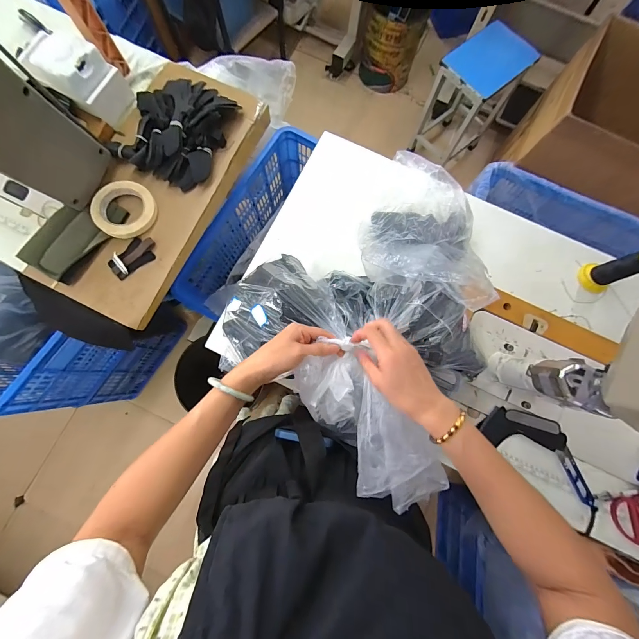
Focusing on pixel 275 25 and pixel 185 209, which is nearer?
pixel 185 209

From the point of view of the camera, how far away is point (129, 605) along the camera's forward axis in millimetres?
227

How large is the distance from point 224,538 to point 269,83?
1053 millimetres

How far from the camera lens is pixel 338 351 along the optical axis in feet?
1.33

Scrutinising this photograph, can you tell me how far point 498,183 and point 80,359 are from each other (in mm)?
1329

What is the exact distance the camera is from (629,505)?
0.52m

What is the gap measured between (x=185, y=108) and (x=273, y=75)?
42.4cm

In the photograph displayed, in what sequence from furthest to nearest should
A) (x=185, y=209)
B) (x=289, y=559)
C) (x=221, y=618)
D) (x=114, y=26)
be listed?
(x=114, y=26) → (x=185, y=209) → (x=289, y=559) → (x=221, y=618)

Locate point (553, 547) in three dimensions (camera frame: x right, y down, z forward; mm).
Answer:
(235, 229, 299)

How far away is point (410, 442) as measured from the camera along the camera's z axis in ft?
1.20

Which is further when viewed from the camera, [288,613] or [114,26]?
[114,26]

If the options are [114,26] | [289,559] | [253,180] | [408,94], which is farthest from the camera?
[408,94]

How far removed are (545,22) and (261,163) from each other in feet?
4.83

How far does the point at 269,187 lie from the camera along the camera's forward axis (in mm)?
949

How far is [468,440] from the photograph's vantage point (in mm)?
324

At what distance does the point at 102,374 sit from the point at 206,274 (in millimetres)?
488

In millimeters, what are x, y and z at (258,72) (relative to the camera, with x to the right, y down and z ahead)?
(-170, -684, 824)

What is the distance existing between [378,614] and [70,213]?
75.2 cm

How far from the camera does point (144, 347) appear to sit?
108.2cm

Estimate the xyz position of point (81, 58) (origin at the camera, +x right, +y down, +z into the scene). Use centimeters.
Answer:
(-42.5, -46.7, 53.2)

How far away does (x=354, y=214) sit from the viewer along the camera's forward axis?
1.975 feet

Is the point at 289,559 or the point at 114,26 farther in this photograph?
the point at 114,26

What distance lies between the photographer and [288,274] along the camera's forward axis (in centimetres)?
48.1
